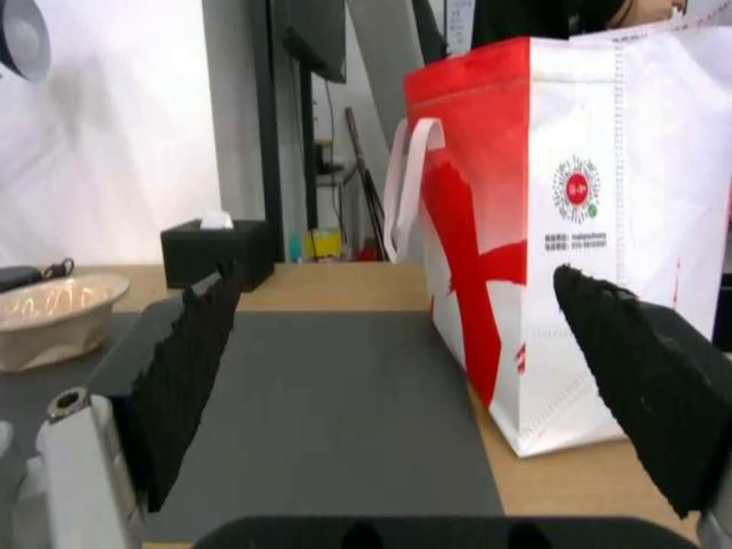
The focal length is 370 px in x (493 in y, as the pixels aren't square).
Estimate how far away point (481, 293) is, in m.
0.373
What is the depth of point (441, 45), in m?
1.943
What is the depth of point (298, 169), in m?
1.420
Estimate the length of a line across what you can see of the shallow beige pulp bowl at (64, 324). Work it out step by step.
Actual size: about 12.6 cm
Edge pixels: (53, 280), (72, 356)
Size in pixels = sqrt((72 - 53)^2 + (356 - 280)^2) = 78 px
